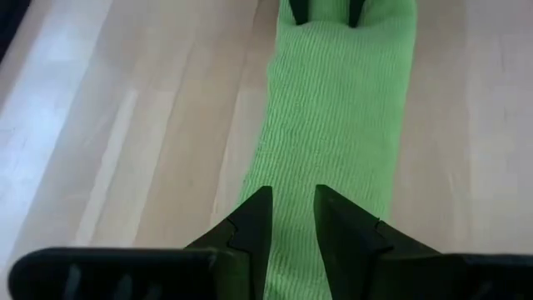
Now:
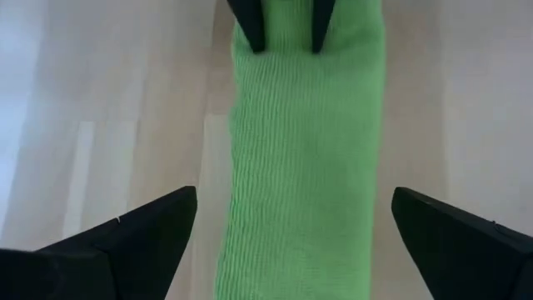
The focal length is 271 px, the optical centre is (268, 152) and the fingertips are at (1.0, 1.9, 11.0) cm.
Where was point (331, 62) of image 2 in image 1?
[365, 32]
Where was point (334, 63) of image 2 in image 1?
[368, 32]
